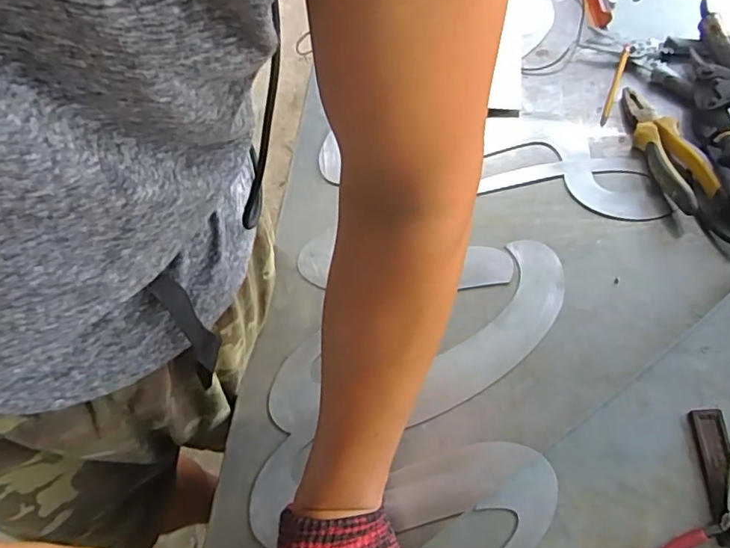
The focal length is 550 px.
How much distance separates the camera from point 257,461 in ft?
1.695

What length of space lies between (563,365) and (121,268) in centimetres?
37.6

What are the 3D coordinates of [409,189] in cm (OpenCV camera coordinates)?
(2.4, -4.2, 27.8)

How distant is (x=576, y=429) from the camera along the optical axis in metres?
0.470

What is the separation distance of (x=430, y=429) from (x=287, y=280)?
0.236 m

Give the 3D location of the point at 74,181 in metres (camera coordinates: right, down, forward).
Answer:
(-0.117, -0.037, 0.253)

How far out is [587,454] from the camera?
0.458 meters

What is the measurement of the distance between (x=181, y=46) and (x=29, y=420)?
13.12 inches

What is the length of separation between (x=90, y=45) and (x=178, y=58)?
28mm

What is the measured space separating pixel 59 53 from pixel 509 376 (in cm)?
42.2

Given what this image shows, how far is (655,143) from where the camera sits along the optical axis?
22.86 inches

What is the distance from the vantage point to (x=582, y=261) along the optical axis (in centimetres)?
55.3

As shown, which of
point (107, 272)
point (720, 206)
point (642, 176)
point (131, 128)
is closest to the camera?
point (131, 128)

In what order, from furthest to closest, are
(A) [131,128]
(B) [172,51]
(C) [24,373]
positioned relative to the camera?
(C) [24,373] → (A) [131,128] → (B) [172,51]

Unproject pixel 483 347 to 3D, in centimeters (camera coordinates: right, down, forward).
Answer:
(12.1, 7.4, 53.7)

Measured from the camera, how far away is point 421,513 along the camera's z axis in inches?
18.32

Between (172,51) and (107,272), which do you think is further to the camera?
(107,272)

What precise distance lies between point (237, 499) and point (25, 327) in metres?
0.263

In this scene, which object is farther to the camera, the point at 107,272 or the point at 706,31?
the point at 706,31

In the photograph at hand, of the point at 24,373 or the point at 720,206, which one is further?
the point at 720,206

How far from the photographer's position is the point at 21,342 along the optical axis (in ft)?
1.054

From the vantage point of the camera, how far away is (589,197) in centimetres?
58.8

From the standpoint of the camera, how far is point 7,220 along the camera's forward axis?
25.0 cm
